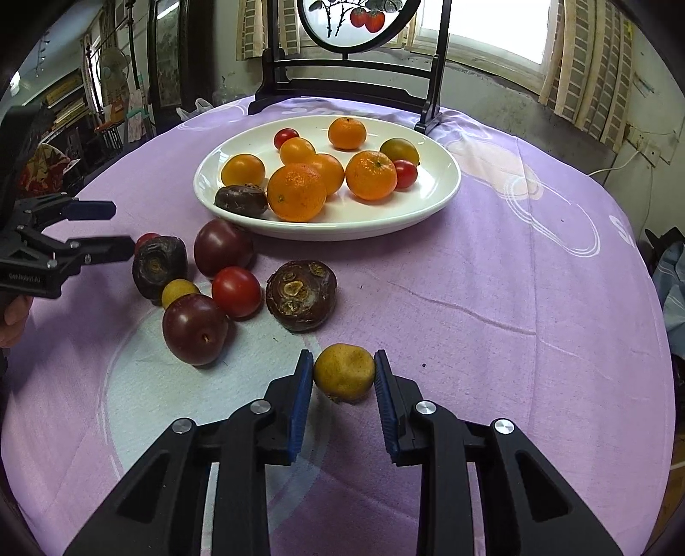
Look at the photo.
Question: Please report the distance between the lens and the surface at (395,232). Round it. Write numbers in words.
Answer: Twenty centimetres

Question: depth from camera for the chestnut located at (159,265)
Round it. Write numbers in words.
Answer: Fifteen centimetres

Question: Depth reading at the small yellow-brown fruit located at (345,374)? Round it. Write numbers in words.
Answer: Eleven centimetres

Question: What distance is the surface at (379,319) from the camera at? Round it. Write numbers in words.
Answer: Sixteen centimetres

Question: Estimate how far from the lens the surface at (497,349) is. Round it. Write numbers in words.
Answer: Fifteen centimetres

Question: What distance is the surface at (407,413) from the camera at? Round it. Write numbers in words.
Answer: Eight centimetres

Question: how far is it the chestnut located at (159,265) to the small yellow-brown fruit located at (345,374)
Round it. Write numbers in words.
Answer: Fourteen centimetres

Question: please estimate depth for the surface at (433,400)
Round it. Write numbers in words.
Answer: Thirteen centimetres

